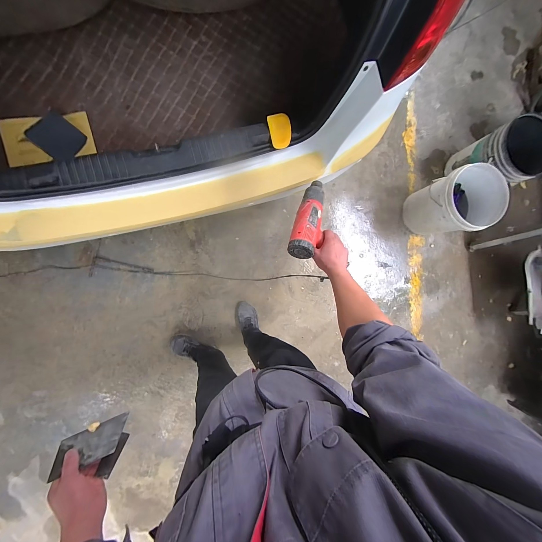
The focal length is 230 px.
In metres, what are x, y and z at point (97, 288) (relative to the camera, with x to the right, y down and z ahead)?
(-0.945, 0.094, 1.243)

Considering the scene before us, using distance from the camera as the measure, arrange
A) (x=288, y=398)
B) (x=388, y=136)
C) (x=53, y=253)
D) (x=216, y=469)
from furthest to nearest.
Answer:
(x=388, y=136), (x=53, y=253), (x=288, y=398), (x=216, y=469)

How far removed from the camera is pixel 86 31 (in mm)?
710

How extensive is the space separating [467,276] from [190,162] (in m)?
1.803

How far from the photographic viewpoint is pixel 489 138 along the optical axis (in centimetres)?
122.8

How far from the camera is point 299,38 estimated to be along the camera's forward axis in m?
0.777

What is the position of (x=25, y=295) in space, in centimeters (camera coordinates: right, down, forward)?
(-126.2, 12.7, 117.4)

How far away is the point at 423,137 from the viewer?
1469 millimetres

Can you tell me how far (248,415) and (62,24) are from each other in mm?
1267

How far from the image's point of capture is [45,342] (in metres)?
1.192

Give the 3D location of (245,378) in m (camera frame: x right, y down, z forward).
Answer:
(-0.049, 0.204, 0.432)

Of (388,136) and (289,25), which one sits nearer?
(289,25)

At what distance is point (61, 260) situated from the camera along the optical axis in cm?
118.1

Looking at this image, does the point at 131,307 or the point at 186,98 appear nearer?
the point at 186,98

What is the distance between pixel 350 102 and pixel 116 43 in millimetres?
758

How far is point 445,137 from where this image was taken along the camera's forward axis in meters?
1.499

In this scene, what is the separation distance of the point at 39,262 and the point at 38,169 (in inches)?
33.93

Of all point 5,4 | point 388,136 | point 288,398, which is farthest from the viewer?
point 388,136

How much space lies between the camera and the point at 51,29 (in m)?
0.717

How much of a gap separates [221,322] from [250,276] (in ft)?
1.028

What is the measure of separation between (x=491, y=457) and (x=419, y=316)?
1597mm

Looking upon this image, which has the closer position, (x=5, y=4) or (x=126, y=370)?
(x=5, y=4)

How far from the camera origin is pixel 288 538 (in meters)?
0.170
